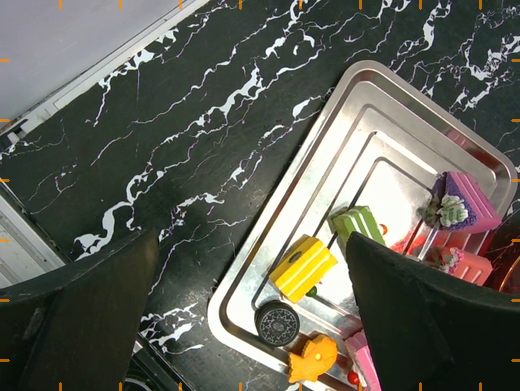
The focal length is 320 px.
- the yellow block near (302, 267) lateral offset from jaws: 50 mm to the right.
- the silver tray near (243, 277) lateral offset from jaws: 10 mm to the left.
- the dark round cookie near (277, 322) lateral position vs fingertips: 26 mm to the right.
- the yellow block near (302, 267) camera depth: 321 mm.
